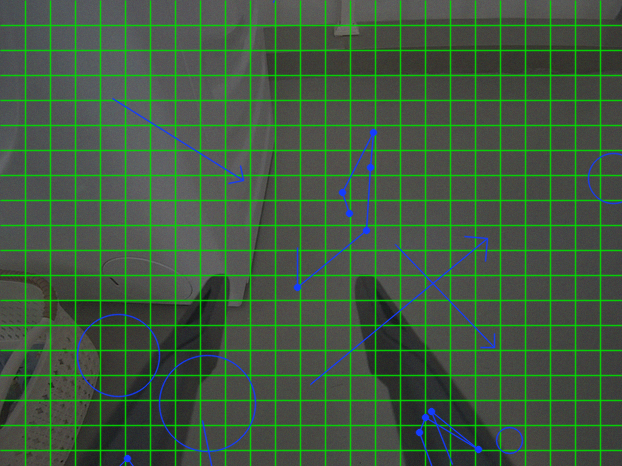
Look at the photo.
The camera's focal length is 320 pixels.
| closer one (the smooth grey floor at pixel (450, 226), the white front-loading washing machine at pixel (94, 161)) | The white front-loading washing machine. |
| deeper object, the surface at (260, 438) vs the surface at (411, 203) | The surface at (411, 203). |
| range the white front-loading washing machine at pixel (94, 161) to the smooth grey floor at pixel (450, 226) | 48.0 cm. |
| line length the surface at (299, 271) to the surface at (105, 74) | 34.2 cm. |
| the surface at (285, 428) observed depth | 33.8 cm. |
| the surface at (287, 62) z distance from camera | 87.5 cm. |
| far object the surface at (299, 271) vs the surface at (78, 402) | The surface at (299, 271). |
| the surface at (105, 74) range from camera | 18.2 cm. |
